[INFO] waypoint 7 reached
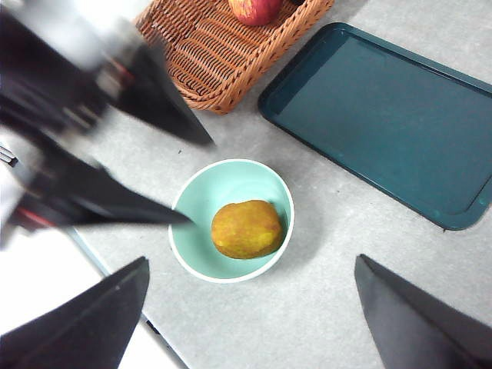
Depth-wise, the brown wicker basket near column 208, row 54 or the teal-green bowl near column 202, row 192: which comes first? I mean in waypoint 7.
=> the teal-green bowl
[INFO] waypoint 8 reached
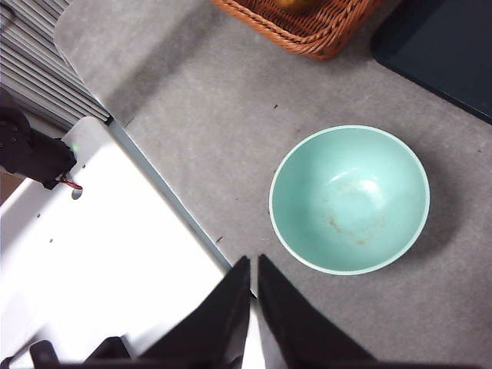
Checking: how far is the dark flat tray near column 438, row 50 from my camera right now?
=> roughly 12.9 inches
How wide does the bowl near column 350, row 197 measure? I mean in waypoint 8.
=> roughly 4.7 inches
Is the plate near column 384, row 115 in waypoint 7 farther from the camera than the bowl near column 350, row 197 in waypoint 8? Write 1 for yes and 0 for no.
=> 1
